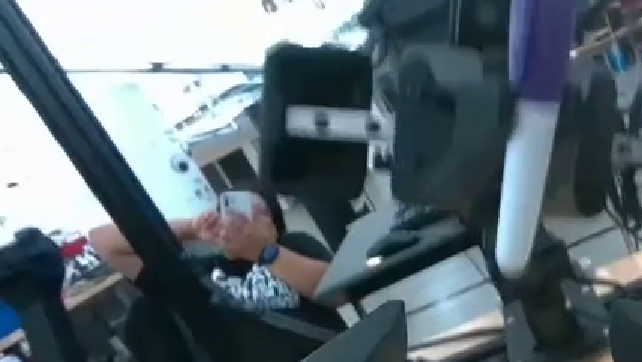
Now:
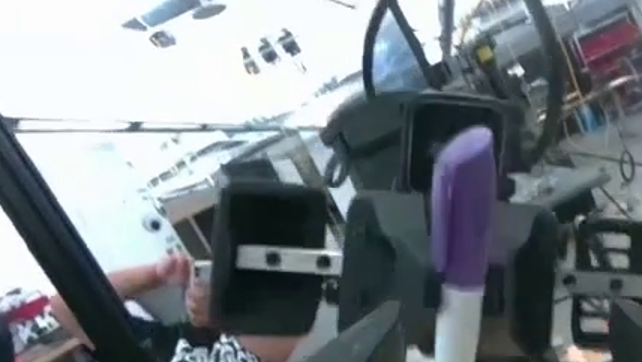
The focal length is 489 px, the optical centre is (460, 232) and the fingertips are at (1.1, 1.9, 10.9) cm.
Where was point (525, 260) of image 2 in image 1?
[581, 123]
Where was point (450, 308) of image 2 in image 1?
[524, 131]
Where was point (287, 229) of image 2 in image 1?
[335, 94]
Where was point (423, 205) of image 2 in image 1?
[479, 59]
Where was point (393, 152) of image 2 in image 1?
[435, 25]
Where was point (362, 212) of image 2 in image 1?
[415, 72]
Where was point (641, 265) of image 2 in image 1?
out of view
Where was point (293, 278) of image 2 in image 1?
[342, 146]
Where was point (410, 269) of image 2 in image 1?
[471, 116]
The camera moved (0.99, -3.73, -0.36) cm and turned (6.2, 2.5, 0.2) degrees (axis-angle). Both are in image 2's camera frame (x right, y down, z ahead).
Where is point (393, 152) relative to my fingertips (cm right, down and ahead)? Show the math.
In image 1: (435, 25)
Lens distortion: small
Corrected for the turn = (435, 25) rotated by (-6.2, -2.5, -0.2) degrees = (414, 84)
Parallax in y = 84 - 152 = -68 px
Pixels from centre = 84 - 232 = -148 px
Depth = (focal length * move down - pixels from centre * move ahead) / parallax = (489 * (-3.73) - (-148) * (-0.36)) / (-68) = (-1823.97 - 53.28) / (-68) = -1877.25 / (-68) = 27.6 cm
Right of the camera = (x - centre x) * depth / focal length = (393 - 460) * 27.6 / 489 = -3.8 cm
Down from the camera = (y - centre y) * depth / focal length = (152 - 232) * 27.6 / 489 = -4.5 cm
From the fingertips = (right, down, depth) - fingertips = (-3.8, -4.5, 27.6) - (1.1, 1.9, 10.9) = (-4.9, -6.4, 16.7) cm
Between the fingers? no
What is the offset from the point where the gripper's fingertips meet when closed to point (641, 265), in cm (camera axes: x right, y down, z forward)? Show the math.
In image 1: out of view, so can't triangulate
Depth by eye ≈ 21.5 cm
Right of the camera = (x - centre x) * depth / focal length = (641 - 460) * 21.5 / 489 = 8.0 cm
Down from the camera = (y - centre y) * depth / focal length = (265 - 232) * 21.5 / 489 = 1.5 cm
From the fingertips = (right, down, depth) - fingertips = (8.0, 1.5, 21.5) - (1.1, 1.9, 10.9) = (6.9, -0.4, 10.6) cm
Between the fingers? no
